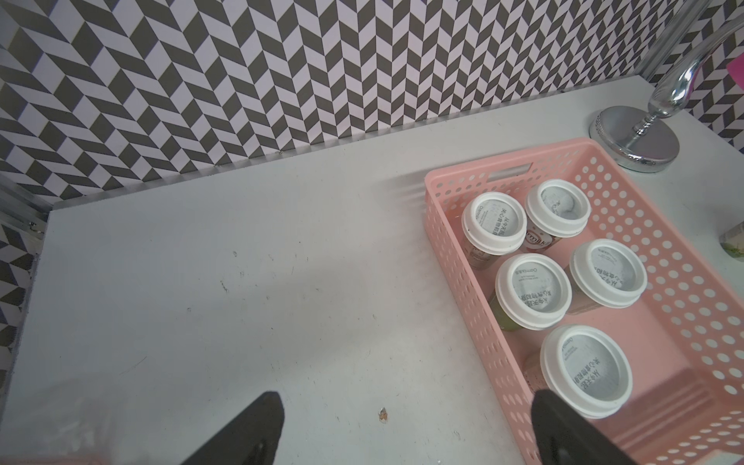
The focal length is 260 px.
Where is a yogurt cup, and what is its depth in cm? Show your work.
Position in the image: (605, 270)
Edge pixels: (599, 239), (609, 307)
Span in the image = √((609 - 599)² + (307 - 239)²) = 69 px
Real span ≈ 6.9 cm
Depth = focal length · real span / span in the image = 260 · 6.9 / 69 = 26.0 cm
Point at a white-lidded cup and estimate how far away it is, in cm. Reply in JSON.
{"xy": [579, 365], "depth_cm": 23.6}
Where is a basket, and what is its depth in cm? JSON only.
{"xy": [678, 334], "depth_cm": 31.0}
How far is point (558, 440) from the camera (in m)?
0.069
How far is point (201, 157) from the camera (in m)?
0.405
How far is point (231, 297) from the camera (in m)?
0.313
